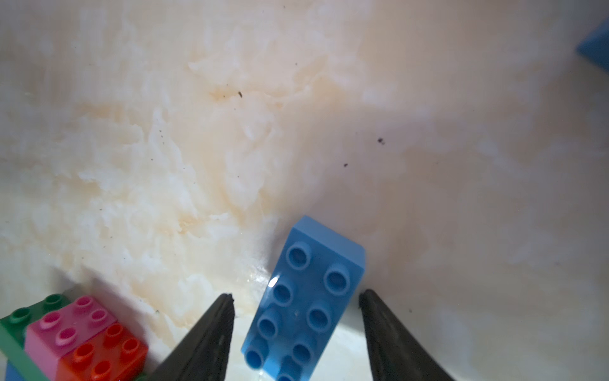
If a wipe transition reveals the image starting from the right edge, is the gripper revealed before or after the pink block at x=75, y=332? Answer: Before.
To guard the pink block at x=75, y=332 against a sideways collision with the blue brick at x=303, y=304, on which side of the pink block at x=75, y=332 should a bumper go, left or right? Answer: Right.
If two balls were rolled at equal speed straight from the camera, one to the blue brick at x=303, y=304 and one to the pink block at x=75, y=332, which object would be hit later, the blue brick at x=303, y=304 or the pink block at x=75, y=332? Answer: The pink block.
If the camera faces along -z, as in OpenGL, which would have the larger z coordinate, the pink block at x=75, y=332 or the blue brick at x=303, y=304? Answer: The blue brick.
